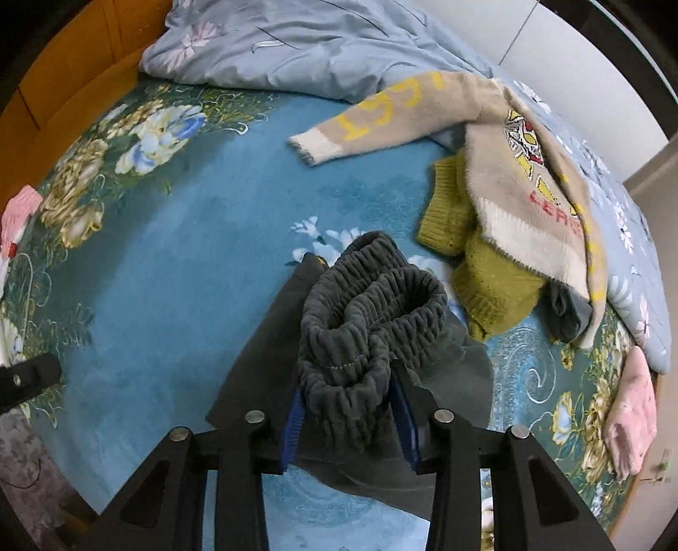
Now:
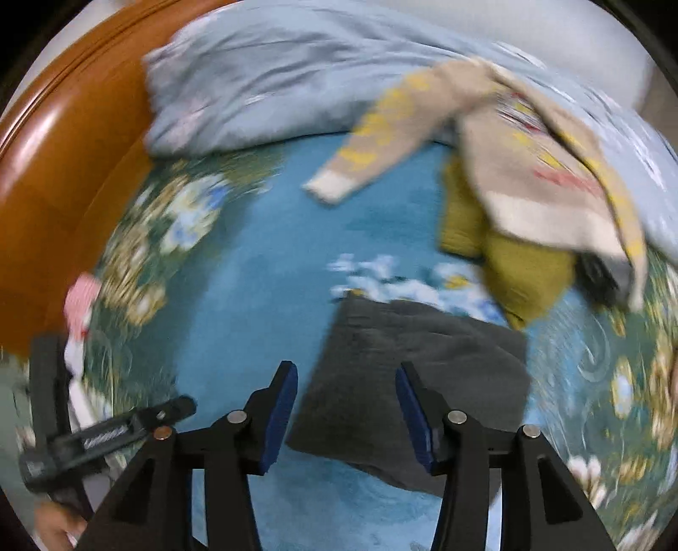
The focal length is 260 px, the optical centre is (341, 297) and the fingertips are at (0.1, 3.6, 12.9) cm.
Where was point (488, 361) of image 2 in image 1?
[455, 364]
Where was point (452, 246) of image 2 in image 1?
[429, 239]
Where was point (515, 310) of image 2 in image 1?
[479, 318]
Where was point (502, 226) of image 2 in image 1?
[490, 235]
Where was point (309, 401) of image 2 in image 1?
[238, 370]
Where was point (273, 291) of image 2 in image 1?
[223, 239]
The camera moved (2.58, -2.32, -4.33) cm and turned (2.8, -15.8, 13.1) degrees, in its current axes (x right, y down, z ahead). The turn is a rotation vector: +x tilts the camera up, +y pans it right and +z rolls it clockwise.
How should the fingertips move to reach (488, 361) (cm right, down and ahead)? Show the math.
Same point in image 1: (455, 364)
Lens distortion: too large to triangulate
Depth by eye ~ 25.2 cm
Right of the camera ~ 16.5 cm
Down from the camera ~ 7.1 cm
From the fingertips = (right, down, depth) - fingertips = (16.5, 7.1, 25.2) - (0.1, 3.6, 12.9) = (16.4, 3.5, 12.3) cm
Between the fingers? no
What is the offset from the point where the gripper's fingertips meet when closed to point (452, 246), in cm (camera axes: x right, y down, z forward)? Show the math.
Same point in image 1: (429, 239)
Lens distortion: too large to triangulate
Depth by eye ~ 32.4 cm
Right of the camera ~ 14.9 cm
Down from the camera ~ -7.0 cm
From the fingertips = (right, down, depth) - fingertips = (14.9, -7.0, 32.4) - (0.1, 3.6, 12.9) = (14.8, -10.6, 19.5) cm
Between the fingers? no
